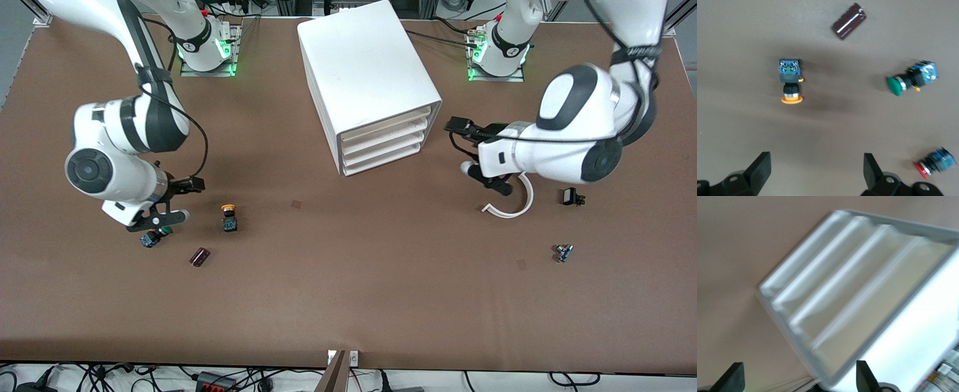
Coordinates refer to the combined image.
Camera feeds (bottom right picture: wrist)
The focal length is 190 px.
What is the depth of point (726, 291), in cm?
40.1
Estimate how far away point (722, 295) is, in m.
0.401
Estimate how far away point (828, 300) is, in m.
0.344
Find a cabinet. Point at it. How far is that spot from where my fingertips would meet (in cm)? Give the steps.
Where the fingertips would meet: pixel (801, 365), depth ≈ 16.4 cm
Cabinet: pixel (919, 320), depth ≈ 29.9 cm
Ahead = object depth - fingertip depth = 29.9 - 16.4 = 13.5 cm
Right of the fingertips ≈ 17.9 cm
Down from the fingertips ≈ -1.9 cm
Distance = √(ahead² + right² + down²) = √(13.5² + 17.9² + (-1.9)²) = 22.5 cm
